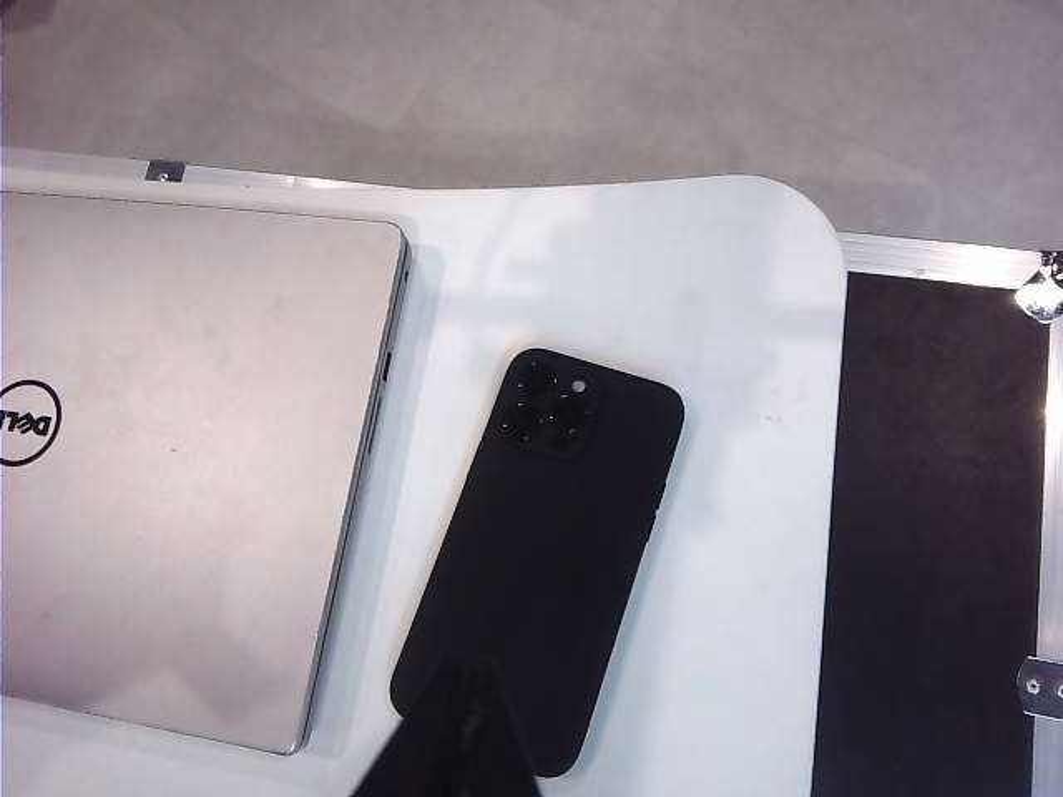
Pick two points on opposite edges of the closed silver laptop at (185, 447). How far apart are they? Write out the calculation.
Physical span ≈ 22.9 cm
Endpoints: (162, 728), (206, 208)
Apparent span = √((206 − 162)² + (728 − 208)²) = 522 px
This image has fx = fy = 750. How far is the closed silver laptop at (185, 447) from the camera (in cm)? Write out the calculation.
Depth = focal length × physical span ÷ apparent span = 750 × 22.9 ÷ 522 = 32.9 cm
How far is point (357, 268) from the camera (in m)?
0.341
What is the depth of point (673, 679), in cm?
29.8
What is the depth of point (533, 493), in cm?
30.9
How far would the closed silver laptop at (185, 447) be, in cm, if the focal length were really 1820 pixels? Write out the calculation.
Depth = focal length × physical span ÷ apparent span = 1820 × 22.9 ÷ 522 = 79.8 cm
